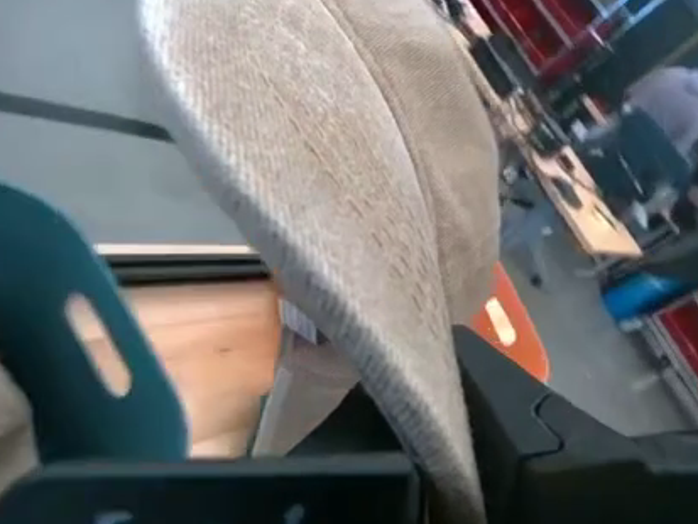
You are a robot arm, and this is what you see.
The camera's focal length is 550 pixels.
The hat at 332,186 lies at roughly 7.5 centimeters from the camera.
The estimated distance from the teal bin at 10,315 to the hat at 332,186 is 28.5 centimeters.
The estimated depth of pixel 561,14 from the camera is 413.8 centimeters.
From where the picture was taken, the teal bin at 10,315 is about 29.7 centimeters away.
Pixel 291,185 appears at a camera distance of 7.0 centimeters.
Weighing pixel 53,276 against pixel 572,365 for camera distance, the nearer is pixel 53,276.
